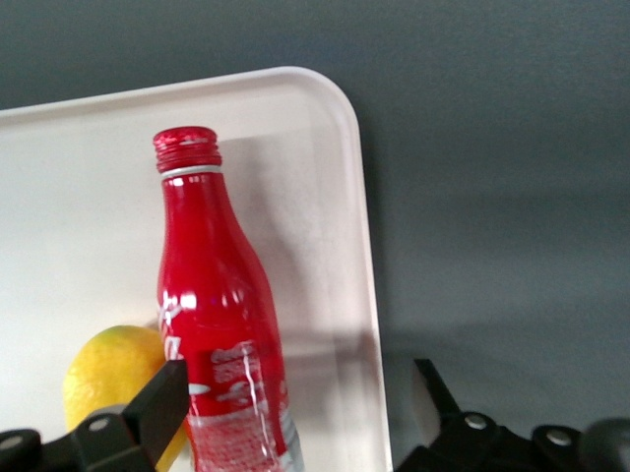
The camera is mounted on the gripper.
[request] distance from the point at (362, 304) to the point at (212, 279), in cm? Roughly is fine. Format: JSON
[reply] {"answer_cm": 8}
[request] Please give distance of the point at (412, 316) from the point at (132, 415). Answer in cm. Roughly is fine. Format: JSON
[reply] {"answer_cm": 14}
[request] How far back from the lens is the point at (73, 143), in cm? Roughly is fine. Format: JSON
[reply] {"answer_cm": 21}
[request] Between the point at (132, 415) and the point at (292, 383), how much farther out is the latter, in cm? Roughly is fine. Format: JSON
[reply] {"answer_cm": 10}
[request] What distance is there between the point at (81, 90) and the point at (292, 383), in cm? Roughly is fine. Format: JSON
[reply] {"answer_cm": 20}
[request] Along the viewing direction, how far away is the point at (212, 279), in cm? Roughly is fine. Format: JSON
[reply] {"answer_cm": 16}
